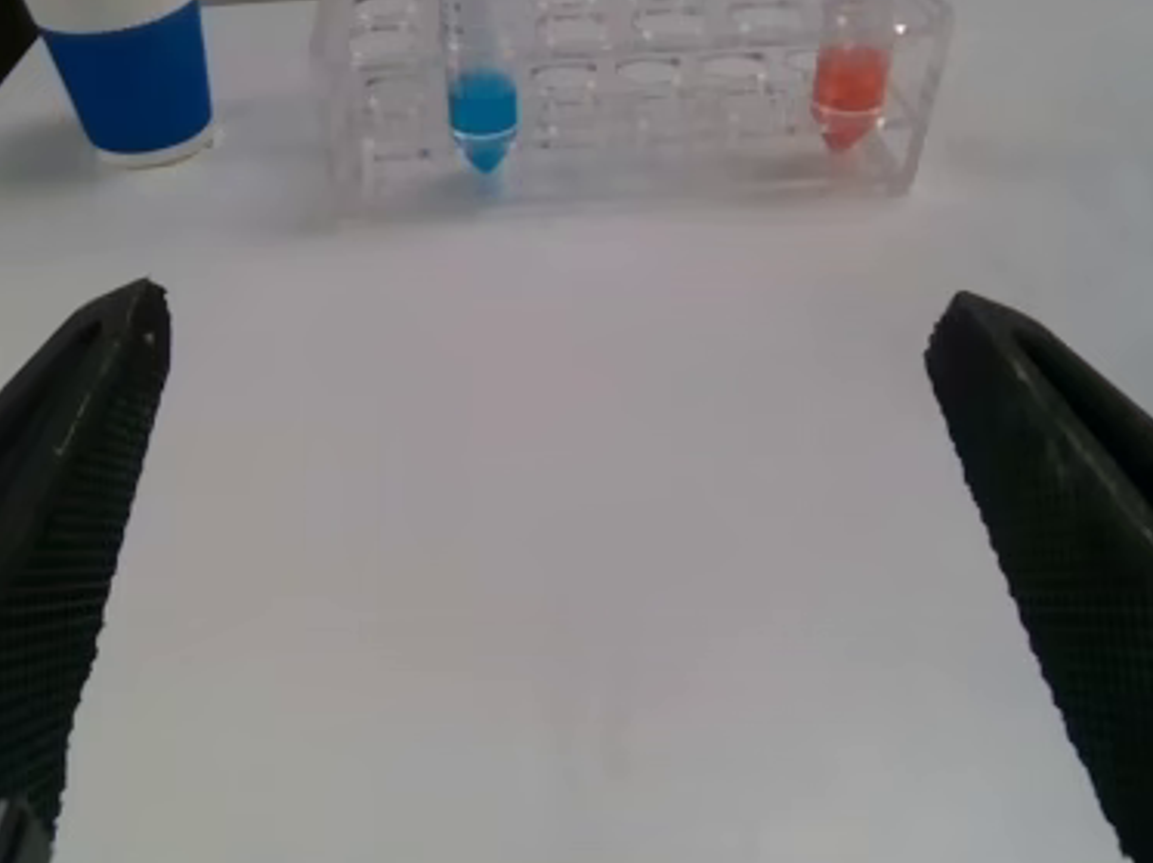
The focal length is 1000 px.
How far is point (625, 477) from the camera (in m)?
0.303
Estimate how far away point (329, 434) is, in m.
0.326
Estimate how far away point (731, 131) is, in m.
0.406
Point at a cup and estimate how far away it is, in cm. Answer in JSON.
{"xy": [134, 112], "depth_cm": 44.1}
